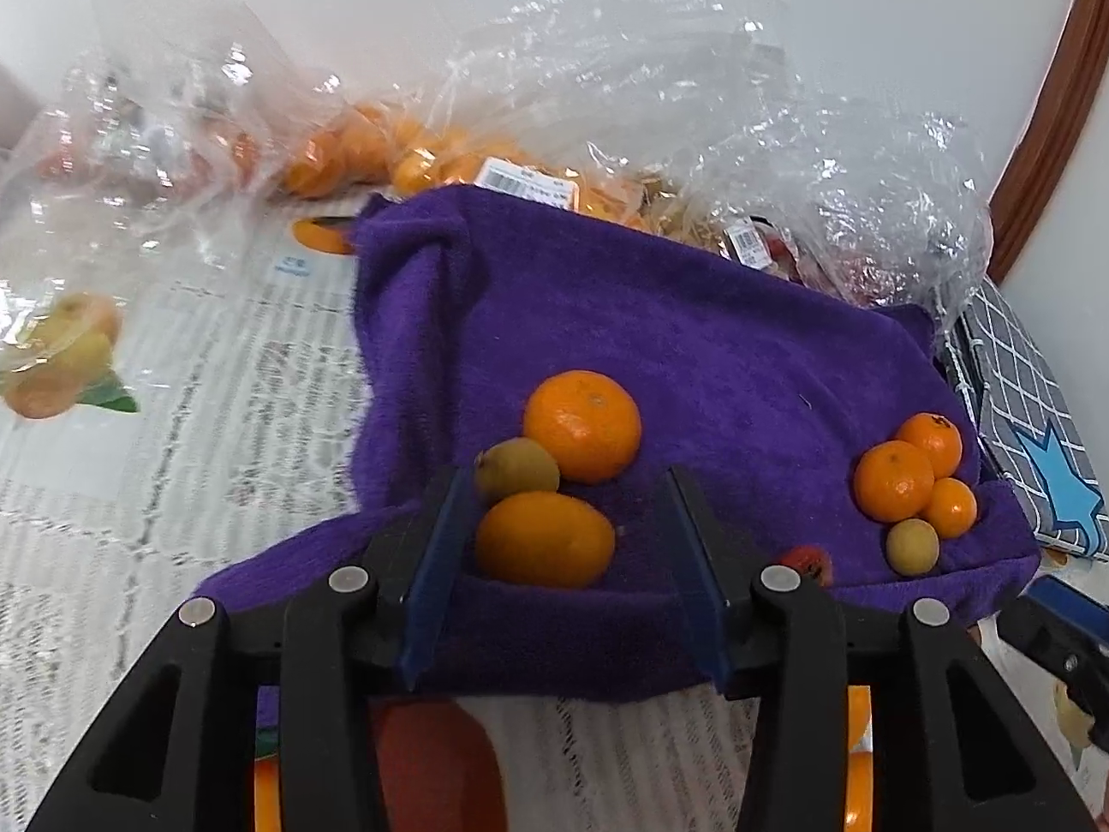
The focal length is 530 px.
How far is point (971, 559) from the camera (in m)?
0.201
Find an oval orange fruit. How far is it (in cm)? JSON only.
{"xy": [544, 540], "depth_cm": 13.3}
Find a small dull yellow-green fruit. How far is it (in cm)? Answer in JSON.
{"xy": [516, 468], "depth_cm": 15.4}
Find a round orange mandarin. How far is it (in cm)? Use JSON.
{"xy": [583, 426], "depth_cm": 17.0}
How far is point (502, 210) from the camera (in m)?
0.259
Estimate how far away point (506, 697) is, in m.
0.121
